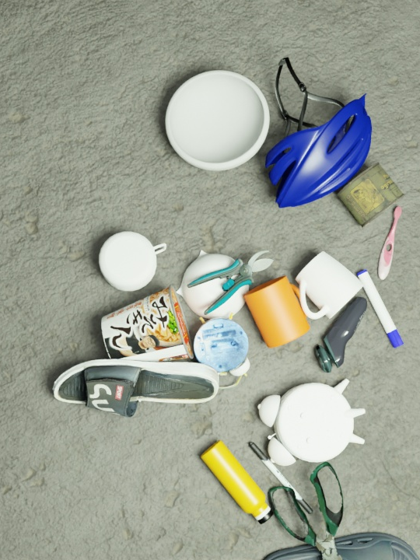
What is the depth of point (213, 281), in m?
1.170
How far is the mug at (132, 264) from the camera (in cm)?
118.4
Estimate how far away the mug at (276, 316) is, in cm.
118.6
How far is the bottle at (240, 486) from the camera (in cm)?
115.0
